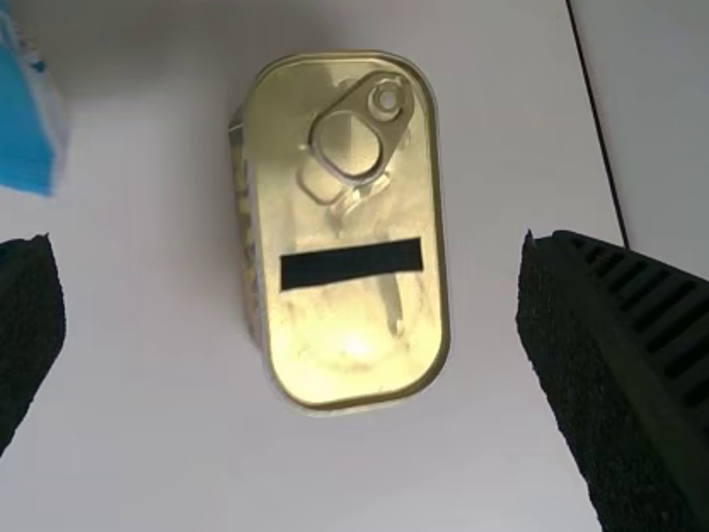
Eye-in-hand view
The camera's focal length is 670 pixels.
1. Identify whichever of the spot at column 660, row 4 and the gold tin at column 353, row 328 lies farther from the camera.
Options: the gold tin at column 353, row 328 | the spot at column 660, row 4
the spot at column 660, row 4
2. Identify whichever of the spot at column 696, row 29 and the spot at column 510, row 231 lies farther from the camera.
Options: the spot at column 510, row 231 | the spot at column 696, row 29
the spot at column 510, row 231
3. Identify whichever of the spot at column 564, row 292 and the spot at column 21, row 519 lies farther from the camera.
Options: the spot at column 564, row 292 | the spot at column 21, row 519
the spot at column 21, row 519
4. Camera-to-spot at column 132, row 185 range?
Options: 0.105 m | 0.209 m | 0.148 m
0.209 m
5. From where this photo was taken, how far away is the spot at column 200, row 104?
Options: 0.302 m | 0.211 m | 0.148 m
0.211 m
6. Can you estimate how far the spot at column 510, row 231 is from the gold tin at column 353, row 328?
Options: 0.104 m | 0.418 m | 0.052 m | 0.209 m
0.104 m
